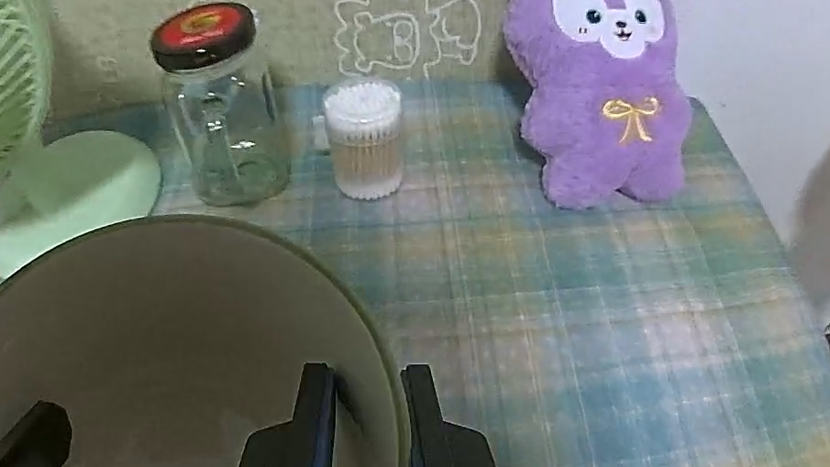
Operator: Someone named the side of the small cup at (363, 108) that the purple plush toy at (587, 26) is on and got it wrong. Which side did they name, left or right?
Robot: Left.
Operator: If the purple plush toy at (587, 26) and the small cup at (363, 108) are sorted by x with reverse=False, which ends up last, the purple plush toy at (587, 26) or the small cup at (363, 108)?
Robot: The purple plush toy.
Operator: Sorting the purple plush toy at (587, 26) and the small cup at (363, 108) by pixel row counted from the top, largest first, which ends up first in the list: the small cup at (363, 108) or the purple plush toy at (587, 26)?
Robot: The small cup.
